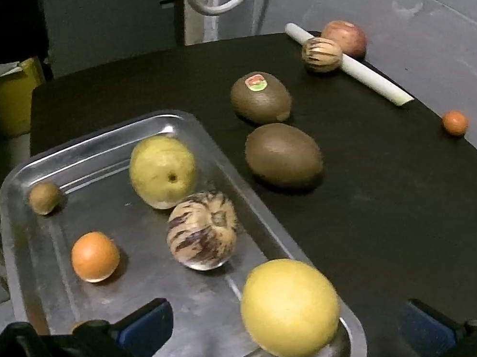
Which is the wider of the two in real life, the yellow pear-like fruit at pixel (290, 306) or the small round brown fruit at pixel (44, 195)?
Options: the small round brown fruit | the yellow pear-like fruit
the yellow pear-like fruit
Pretend the robot grabs the sticker and brings it to the small round brown fruit at pixel (44, 195). Does the gripper carry it left or right in the frame?
Options: right | left
left
The shiny metal tray at pixel (210, 356) stays where it is. Does the small round brown fruit at pixel (44, 195) need to be moved left or right to reach it?
Options: right | left
right
Moving the shiny metal tray at pixel (210, 356) toward the yellow pear-like fruit at pixel (290, 306): is that a move to the left or to the right in this view?
Options: right | left
right
If the gripper picked up the sticker, would it bring it closer to the camera or farther from the camera to place it at the yellow pear-like fruit at pixel (290, 306)?
Options: closer | farther
closer
In image coordinates, must the small round brown fruit at pixel (44, 195) move up or down to reach the sticker?
Options: down | up
up
Looking at the picture, is the small round brown fruit at pixel (44, 195) down or up from the shiny metal tray at pixel (210, 356)? Just say which.
Options: up | down
up
To drag the yellow pear-like fruit at pixel (290, 306) across to the sticker, does it go up or down in the image?
Options: down | up
up
